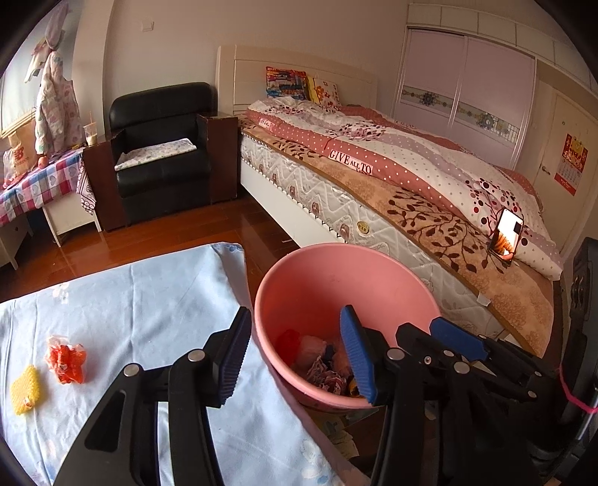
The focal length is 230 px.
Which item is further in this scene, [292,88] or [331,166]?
[292,88]

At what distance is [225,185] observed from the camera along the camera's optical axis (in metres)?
1.33

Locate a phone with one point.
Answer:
[506,236]

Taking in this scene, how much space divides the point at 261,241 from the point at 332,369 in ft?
2.90

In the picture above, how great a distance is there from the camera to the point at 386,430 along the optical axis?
5.1cm

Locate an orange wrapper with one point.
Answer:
(66, 359)

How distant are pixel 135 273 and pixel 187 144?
1222 mm

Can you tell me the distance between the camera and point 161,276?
11.05 inches

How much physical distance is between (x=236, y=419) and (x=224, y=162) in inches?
51.99

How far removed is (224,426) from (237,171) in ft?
4.78

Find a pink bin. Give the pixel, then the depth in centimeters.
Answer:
[299, 277], 32.2 centimeters

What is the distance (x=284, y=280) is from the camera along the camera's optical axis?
0.979ft

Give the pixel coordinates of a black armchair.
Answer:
[163,175]

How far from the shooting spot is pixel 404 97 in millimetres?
2298

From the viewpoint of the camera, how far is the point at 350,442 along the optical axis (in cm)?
44.0

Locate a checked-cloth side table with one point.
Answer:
[37,180]

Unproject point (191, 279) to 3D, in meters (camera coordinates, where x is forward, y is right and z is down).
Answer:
(0.287, -0.144, 0.034)

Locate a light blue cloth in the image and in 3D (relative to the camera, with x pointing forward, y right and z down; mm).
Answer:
(150, 299), at (252, -193, 60)

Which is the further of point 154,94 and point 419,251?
point 154,94

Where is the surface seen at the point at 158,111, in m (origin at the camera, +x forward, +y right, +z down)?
(1.174, -0.986, -1.009)

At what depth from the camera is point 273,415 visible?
173 millimetres

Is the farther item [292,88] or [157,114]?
[292,88]

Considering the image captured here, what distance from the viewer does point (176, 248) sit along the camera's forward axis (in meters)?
1.05
